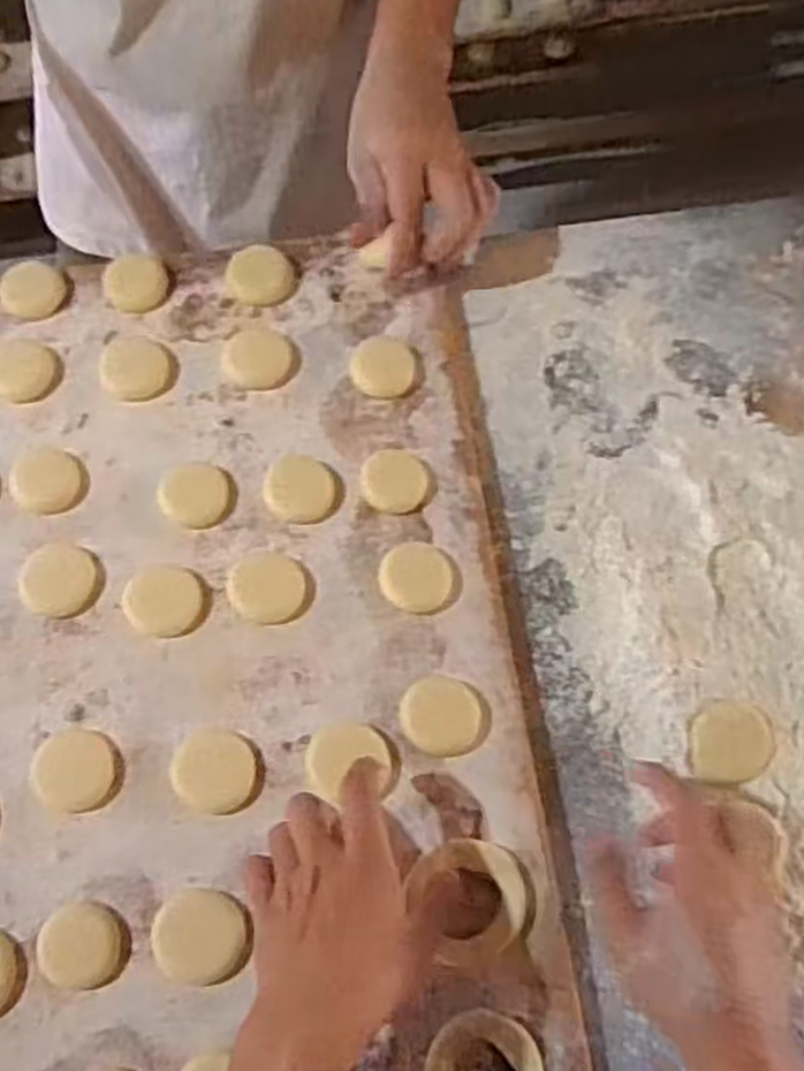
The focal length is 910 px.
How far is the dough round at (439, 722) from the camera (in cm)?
54.9
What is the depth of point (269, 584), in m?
0.576
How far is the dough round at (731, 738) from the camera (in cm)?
55.0
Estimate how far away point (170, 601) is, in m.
0.572
